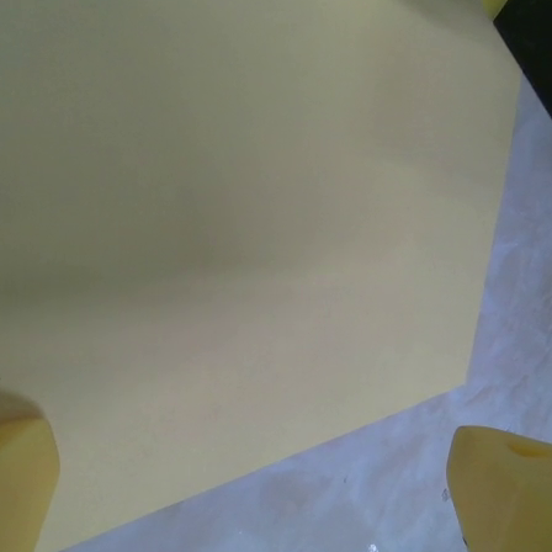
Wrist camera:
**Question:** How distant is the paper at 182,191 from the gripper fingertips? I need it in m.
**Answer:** 0.052 m.

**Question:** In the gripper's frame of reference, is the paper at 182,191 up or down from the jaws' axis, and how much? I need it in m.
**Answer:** Up: 0.043 m.

